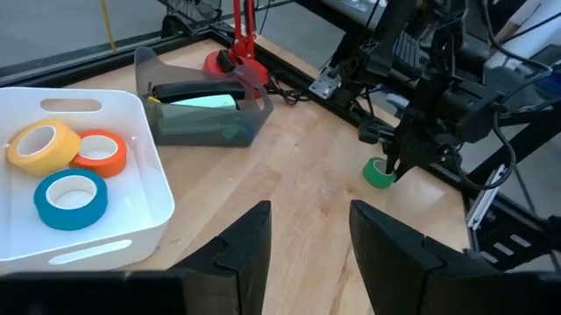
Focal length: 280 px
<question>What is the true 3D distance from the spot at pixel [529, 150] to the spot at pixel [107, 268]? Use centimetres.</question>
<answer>about 74.2 centimetres</answer>
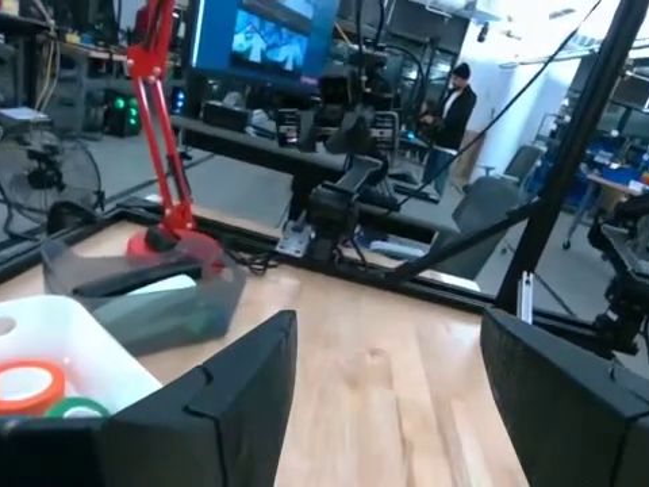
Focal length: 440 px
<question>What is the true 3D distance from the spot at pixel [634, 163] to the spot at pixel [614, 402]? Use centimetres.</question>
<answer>about 562.6 centimetres</answer>
